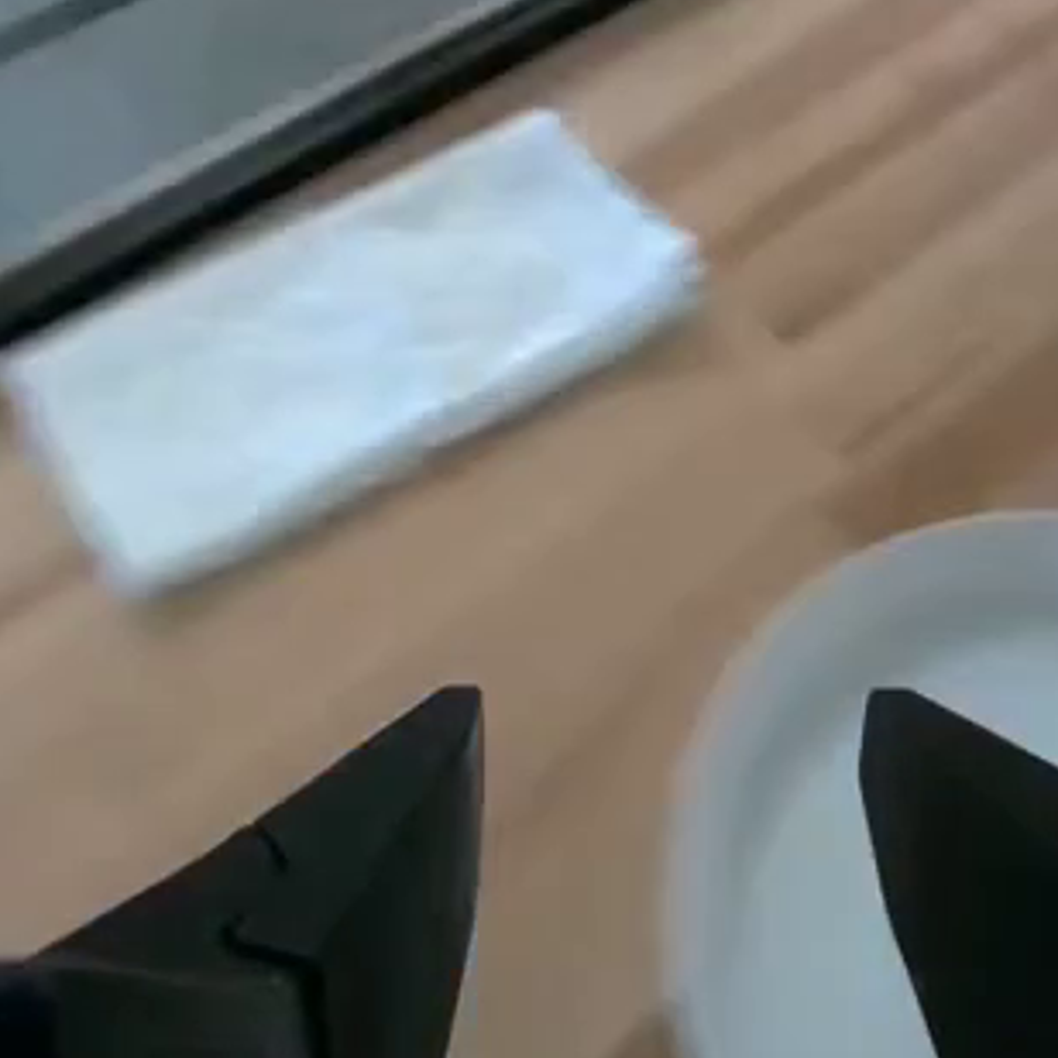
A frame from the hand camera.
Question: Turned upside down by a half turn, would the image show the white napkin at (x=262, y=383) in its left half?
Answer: no

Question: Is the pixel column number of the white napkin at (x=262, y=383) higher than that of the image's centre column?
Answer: no

